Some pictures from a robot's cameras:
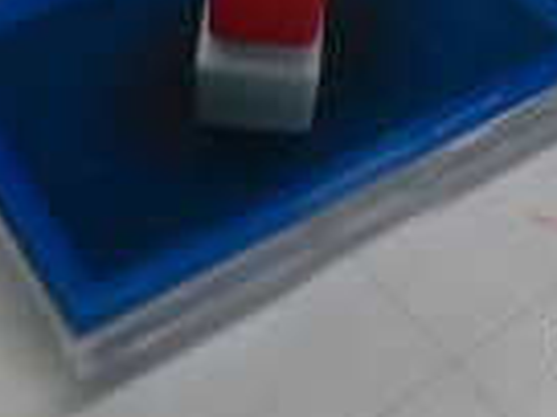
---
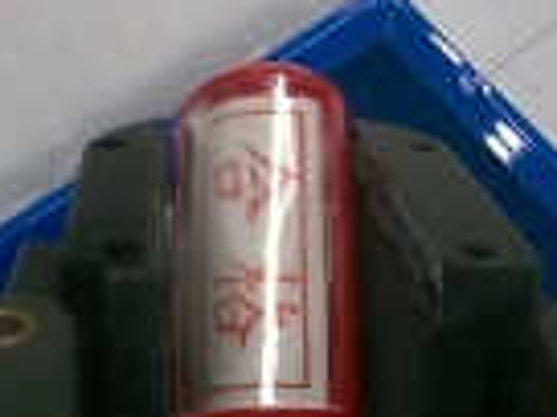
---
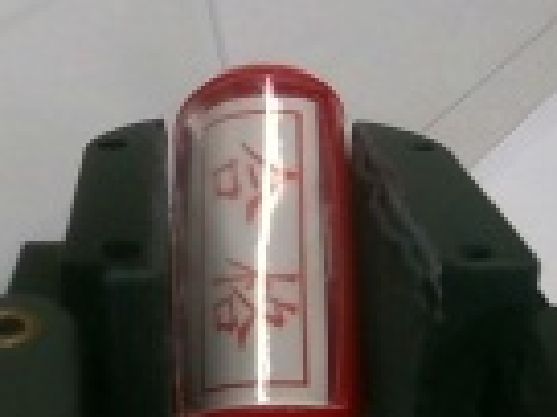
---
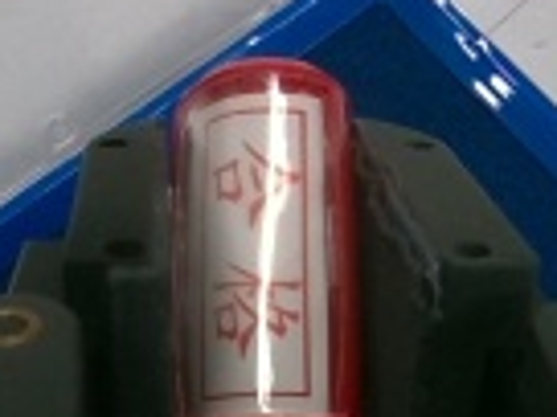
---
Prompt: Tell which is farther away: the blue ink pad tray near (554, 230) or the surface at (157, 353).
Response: the blue ink pad tray near (554, 230)

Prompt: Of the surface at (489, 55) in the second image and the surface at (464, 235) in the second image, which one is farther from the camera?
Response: the surface at (489, 55) in the second image

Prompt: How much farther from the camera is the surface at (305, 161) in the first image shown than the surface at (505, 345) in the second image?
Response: 9.3 centimetres

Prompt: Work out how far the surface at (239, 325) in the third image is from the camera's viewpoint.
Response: 9.8 centimetres

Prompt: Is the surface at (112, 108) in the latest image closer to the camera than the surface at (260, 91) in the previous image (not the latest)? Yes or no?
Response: no

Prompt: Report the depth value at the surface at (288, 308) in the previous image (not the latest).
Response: 9.9 centimetres

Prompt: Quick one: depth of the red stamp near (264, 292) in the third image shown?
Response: 9.9 centimetres

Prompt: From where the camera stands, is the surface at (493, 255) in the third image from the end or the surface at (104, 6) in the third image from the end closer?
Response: the surface at (493, 255) in the third image from the end

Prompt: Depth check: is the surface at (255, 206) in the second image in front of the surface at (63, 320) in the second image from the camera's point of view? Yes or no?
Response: no

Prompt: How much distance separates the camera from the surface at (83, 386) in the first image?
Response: 16.1 centimetres

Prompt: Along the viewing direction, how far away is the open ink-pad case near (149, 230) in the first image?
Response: 16.5 centimetres

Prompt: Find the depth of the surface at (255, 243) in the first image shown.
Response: 16.7 centimetres

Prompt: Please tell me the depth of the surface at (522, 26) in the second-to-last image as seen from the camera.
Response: 30.4 centimetres

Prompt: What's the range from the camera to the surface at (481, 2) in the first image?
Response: 20.8 centimetres

